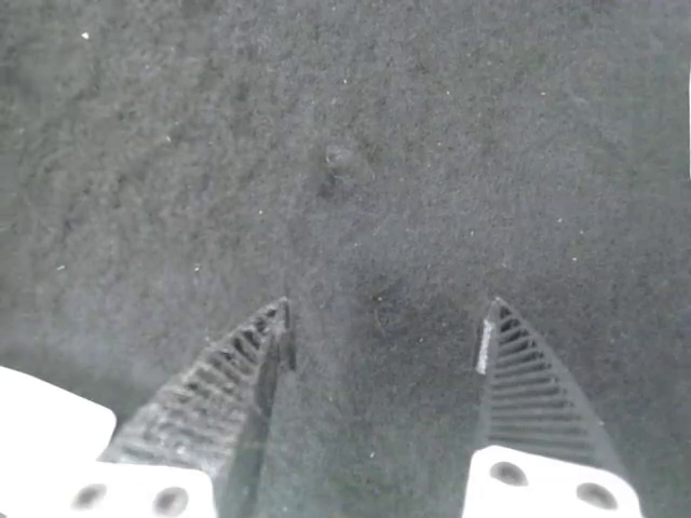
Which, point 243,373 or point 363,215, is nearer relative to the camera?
point 243,373

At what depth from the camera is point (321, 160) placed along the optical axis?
15.2 cm

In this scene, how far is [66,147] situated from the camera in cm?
15.7

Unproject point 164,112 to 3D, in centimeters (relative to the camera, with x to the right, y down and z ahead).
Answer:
(-5.5, -4.4, 15.6)

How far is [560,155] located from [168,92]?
12.2 cm

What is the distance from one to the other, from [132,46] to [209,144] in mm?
41

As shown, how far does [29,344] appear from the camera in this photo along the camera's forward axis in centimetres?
15.4

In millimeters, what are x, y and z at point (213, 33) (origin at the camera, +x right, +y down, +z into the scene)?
(-40, -69, 157)

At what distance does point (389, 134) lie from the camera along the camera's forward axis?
151 mm

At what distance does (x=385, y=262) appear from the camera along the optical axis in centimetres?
14.8

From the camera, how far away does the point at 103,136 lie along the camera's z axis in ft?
0.51

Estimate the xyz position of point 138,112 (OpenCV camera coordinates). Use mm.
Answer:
(-64, -44, 157)

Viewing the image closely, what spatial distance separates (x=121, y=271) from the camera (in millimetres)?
154

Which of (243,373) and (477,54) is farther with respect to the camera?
(477,54)

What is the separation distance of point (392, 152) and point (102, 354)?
0.358ft

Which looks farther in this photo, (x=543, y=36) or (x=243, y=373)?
(x=543, y=36)

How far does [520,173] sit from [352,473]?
10.2 centimetres

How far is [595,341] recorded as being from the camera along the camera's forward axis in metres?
0.14

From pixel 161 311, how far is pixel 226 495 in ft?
0.28

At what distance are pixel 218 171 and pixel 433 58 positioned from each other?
0.07m

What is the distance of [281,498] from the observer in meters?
0.15
